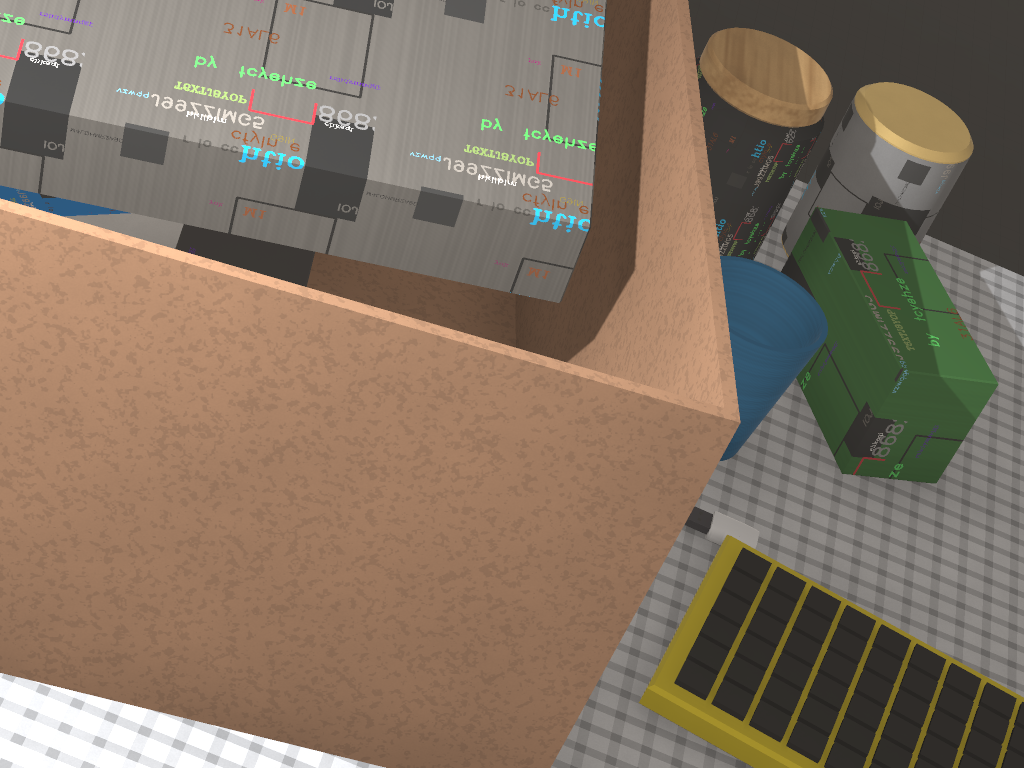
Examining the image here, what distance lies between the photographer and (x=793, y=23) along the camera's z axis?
3.785 metres

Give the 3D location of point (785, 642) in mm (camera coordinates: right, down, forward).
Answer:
(128, 121, 1134)

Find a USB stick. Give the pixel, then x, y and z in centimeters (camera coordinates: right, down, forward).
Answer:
(721,527), at (10.3, 7.1, 119.1)

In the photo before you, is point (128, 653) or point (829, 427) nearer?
point (128, 653)

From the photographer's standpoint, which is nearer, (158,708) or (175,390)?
(175,390)

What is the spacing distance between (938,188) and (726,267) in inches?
7.58

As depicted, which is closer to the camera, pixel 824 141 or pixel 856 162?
pixel 856 162

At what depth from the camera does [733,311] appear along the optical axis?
1254 mm

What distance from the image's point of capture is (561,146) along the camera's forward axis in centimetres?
104.8

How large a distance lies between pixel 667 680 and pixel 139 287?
1.151 ft

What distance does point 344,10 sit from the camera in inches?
42.02

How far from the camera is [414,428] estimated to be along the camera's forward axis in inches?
35.03

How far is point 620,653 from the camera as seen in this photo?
1.108 meters

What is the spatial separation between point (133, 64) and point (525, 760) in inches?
13.17

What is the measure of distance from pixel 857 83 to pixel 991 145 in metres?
0.227

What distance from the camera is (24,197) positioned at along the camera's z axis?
3.770 ft

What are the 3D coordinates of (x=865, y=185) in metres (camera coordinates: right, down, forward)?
(0.200, -0.112, 1.367)

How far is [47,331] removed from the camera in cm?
86.1
